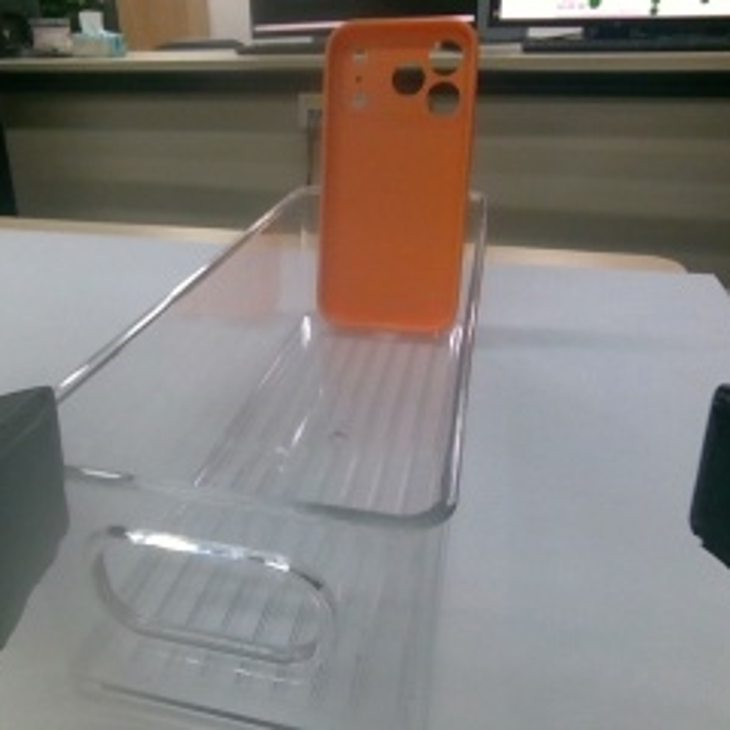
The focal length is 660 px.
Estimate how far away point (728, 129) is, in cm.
133.4
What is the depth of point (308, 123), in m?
1.502
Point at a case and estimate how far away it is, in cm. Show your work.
Pixel: (399, 171)
Endpoints: (320, 174), (469, 174)
Size in pixels = 469 - 320 = 149 px
True size ≈ 7.6 cm
Depth = focal length * true size / size in pixels = 660 * 7.6 / 149 = 33.7 cm
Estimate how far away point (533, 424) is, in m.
0.277
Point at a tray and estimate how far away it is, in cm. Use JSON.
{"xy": [208, 290], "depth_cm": 24.2}
